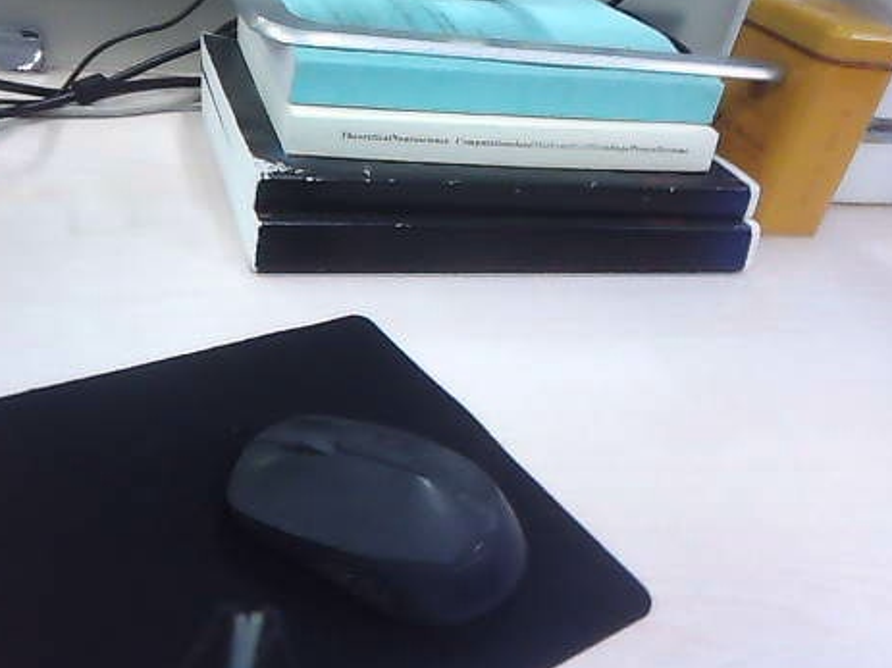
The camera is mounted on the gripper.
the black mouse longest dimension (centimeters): 9.4
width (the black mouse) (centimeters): 5.3
